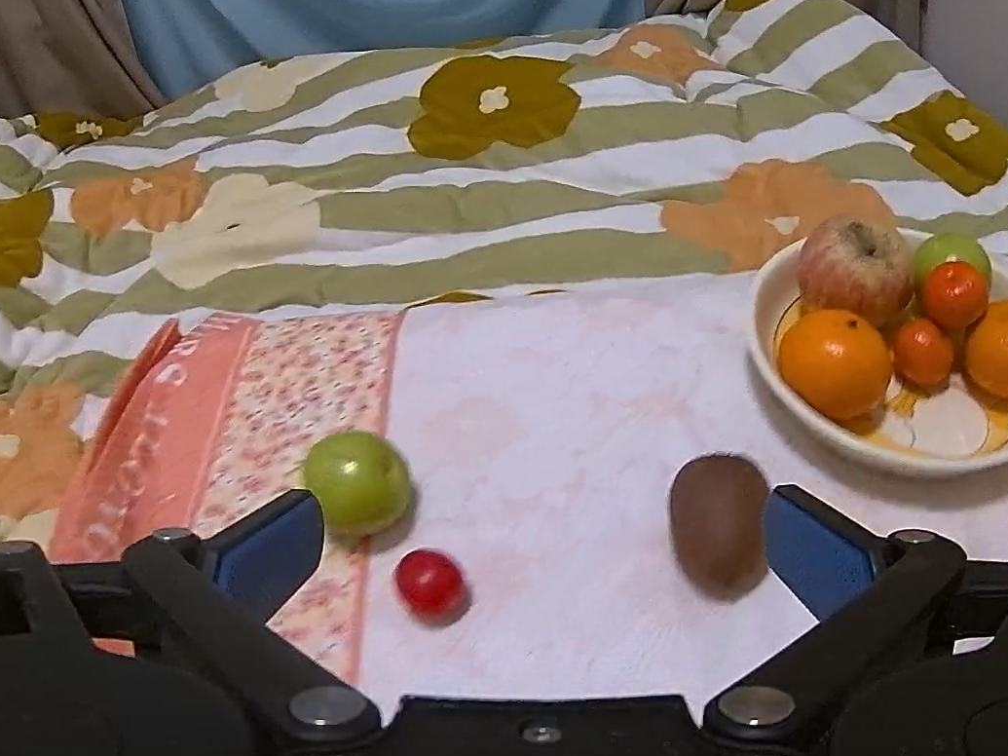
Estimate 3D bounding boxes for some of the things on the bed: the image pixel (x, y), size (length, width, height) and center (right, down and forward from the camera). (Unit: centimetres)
1. brown oval fruit: [717, 503]; [5.8, 4.2, 3.4]; [9.7, 7.1, 31.7] cm

